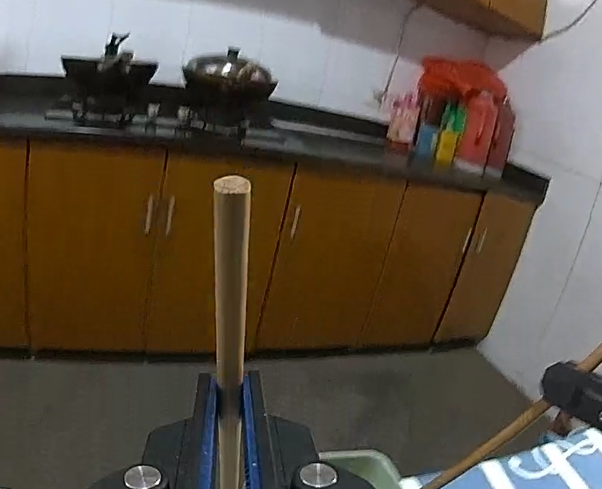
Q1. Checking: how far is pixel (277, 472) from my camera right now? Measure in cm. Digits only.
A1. 8

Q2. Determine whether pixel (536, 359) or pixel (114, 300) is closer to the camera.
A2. pixel (114, 300)

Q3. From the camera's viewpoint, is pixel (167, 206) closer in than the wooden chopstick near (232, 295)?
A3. no

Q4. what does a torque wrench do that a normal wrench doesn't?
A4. it lets you tighten a bolt to a specific torque.

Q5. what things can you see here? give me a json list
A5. ["wooden sticks", "gripper jaws", "wok with a lid", "dark pan", "stove", "black countertop", "wooden cabinets", "bottles", "red plastic bag", "blue and white patterned cloth", "pale green container", "white tiled wall"]

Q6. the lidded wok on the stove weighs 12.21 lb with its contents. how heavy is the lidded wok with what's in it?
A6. it weighs 12.21 lb.

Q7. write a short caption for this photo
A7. gripper holding a wooden stick in a kitchen

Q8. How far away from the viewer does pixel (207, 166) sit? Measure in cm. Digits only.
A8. 126

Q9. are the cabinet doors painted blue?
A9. no, they're brown

